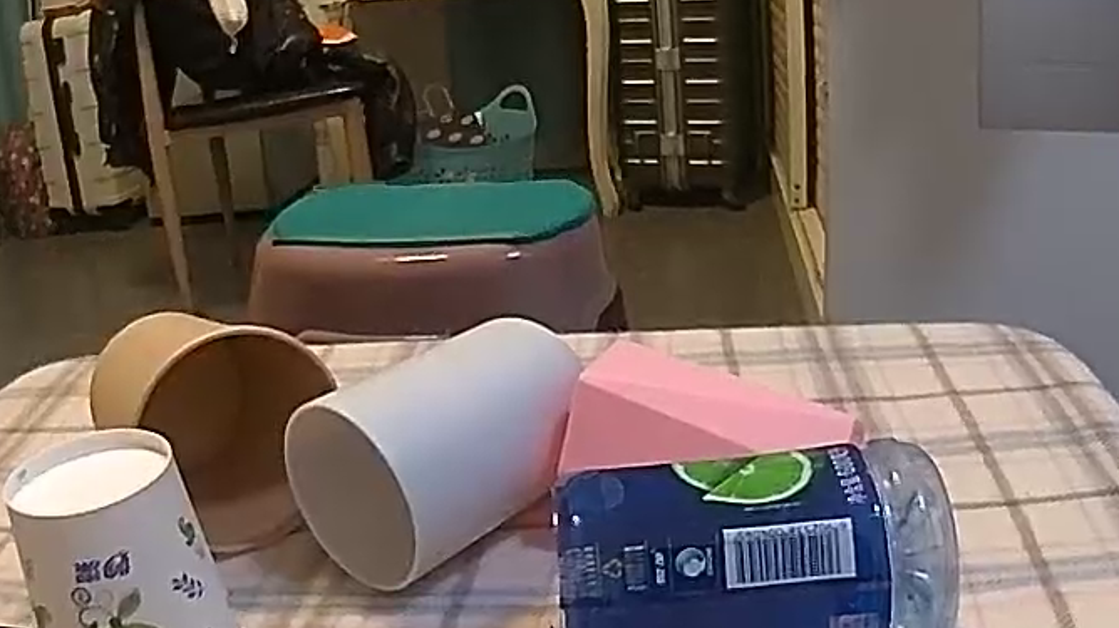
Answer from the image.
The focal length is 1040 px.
If the plain white cup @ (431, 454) and the pink block @ (645, 407) swapped places, which one would move leftward in the picture, the pink block @ (645, 407) or the plain white cup?
Answer: The pink block.
Suppose the robot spins its wrist half a turn around the camera's viewing axis. Would the pink block @ (645, 407) then appear right or left of the plain white cup?
Answer: Left.
